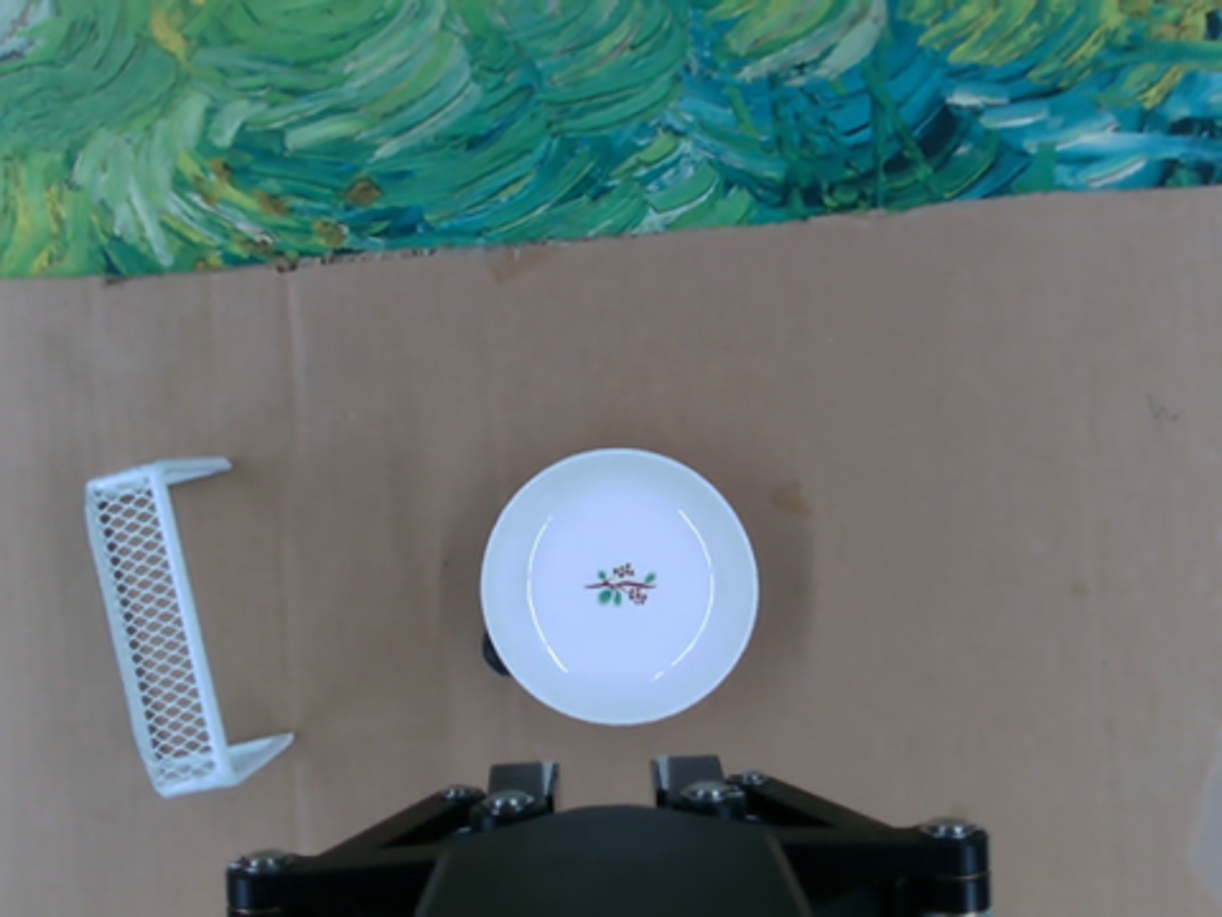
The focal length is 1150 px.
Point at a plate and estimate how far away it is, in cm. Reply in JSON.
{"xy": [622, 589], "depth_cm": 43.5}
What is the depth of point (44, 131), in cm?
47.0
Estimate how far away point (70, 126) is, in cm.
46.8
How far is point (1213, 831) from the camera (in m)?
0.425
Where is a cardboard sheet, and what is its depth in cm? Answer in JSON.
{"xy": [996, 396], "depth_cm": 43.1}
